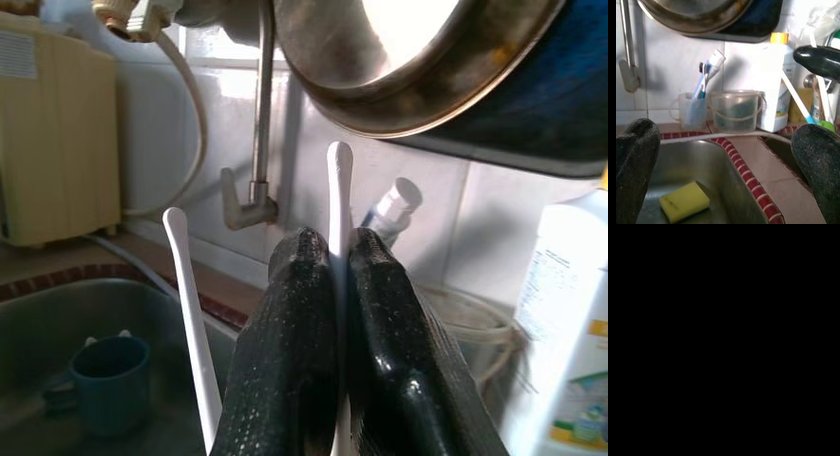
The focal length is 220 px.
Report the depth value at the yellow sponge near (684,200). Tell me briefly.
Approximately 46 centimeters.

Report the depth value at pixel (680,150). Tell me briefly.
Approximately 48 centimeters.

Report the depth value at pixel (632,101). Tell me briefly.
Approximately 51 centimeters.

